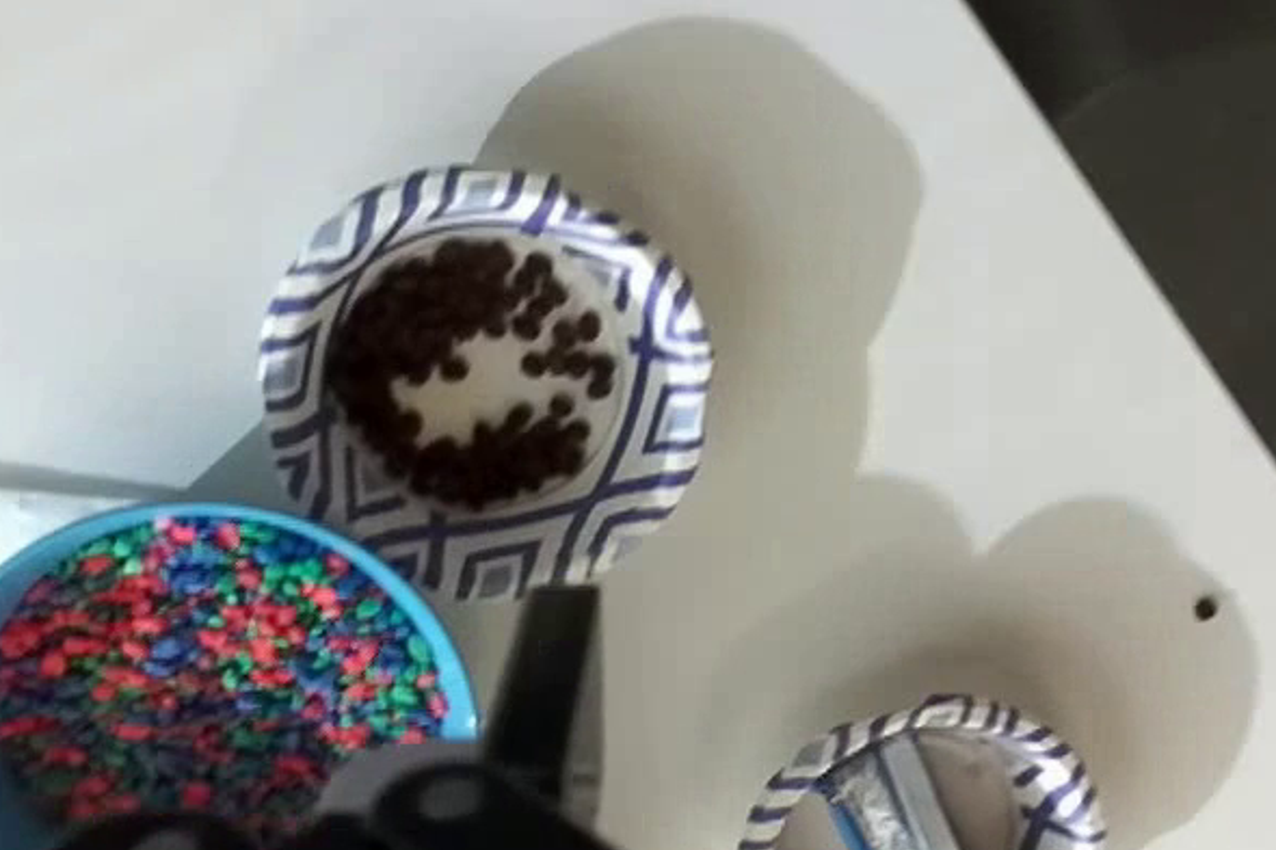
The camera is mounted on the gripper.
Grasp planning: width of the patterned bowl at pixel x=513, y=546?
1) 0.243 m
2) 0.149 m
2) 0.149 m

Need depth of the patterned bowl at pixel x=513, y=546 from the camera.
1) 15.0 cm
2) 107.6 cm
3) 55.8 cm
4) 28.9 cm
3) 55.8 cm

